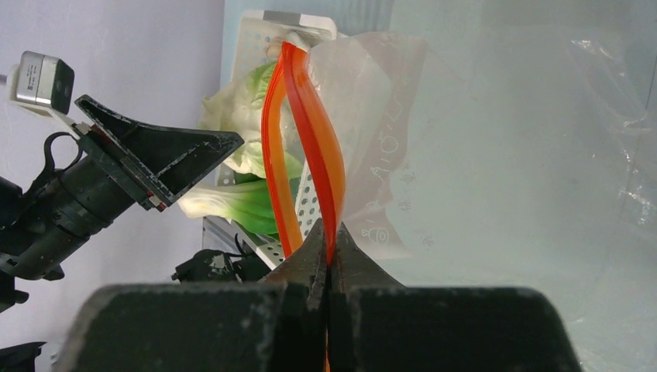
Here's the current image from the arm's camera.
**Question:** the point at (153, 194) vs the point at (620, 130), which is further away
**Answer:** the point at (153, 194)

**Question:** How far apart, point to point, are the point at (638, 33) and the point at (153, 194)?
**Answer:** 375mm

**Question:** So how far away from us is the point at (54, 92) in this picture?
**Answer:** 269mm

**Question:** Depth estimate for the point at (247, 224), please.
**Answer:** 445mm

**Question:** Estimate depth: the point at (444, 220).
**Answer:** 332mm

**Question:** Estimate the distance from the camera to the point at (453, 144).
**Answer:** 320mm

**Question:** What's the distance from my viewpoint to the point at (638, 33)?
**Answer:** 219mm

